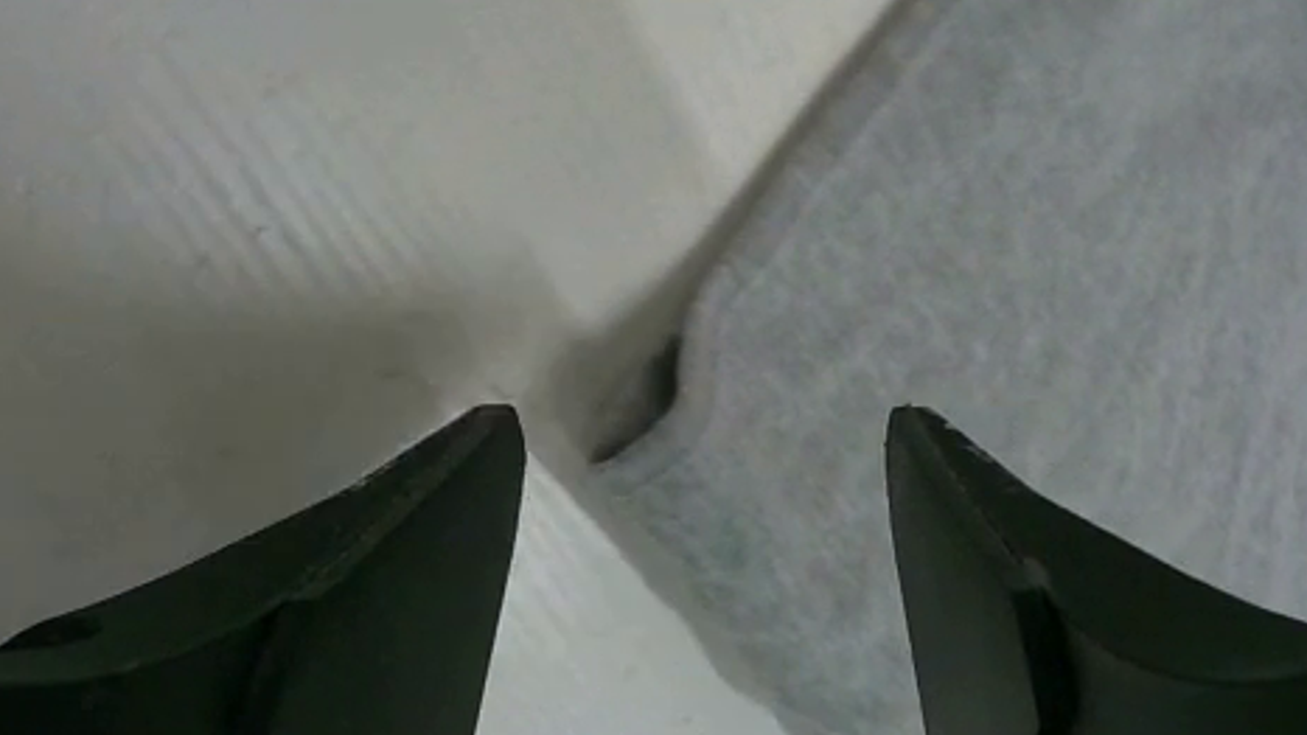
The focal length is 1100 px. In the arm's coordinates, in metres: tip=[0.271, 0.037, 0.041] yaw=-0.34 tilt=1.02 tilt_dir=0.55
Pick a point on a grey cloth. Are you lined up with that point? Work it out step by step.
Grey cloth: at (1081, 223)
Going straight down, the gripper lands at: (553, 393)
Error right in the picture ≈ 0.160 m
Error up in the picture ≈ 0.018 m
Picture right, in the arm's axes = (cos(yaw), sin(yaw)) = (cos(-0.34), sin(-0.34)) = (0.943, -0.333)
Picture up, in the arm's axes = (-sin(yaw), cos(yaw)) = (0.333, 0.943)
Move = error right · picture right + error up · picture up = 0.160 · (0.943, -0.333) + 0.018 · (0.333, 0.943) = (0.157, -0.036) m
Goal = tip + move = (0.271, 0.037) + (0.157, -0.036) = (0.428, 0.001) m
Length of the move = √(0.157² + (-0.036)²) = 0.161 m
Lined up (within 0.02 m)? 0.161 ≥ 0.02, so no
